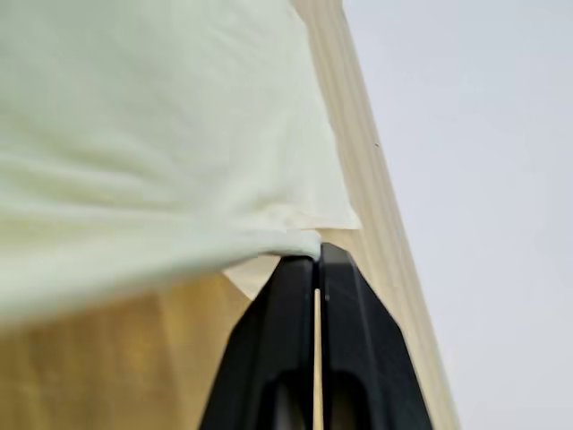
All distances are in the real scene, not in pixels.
Prompt: Please estimate how far the spot at 318,262 lies from the spot at 334,288.
Response: 1.6 cm.

Prompt: What depth does the camera see the spot at 214,399 at?
Response: 5.3 cm.

Prompt: Depth to the spot at 320,246, please.
Response: 8.8 cm.

Prompt: What depth does the camera see the spot at 328,299 at?
Response: 6.5 cm.

Prompt: Which of these two is further from the camera: the spot at 318,262, the spot at 11,376?
Response: The spot at 11,376.

Prompt: Please estimate how far the spot at 218,411 lies from the spot at 11,376.
Response: 11.2 cm.

Prompt: Give an estimate of the distance between the spot at 328,299 and the spot at 214,399.
Response: 3.1 cm.

Prompt: What is the distance between the camera and the spot at 218,411?
Response: 5.0 cm.

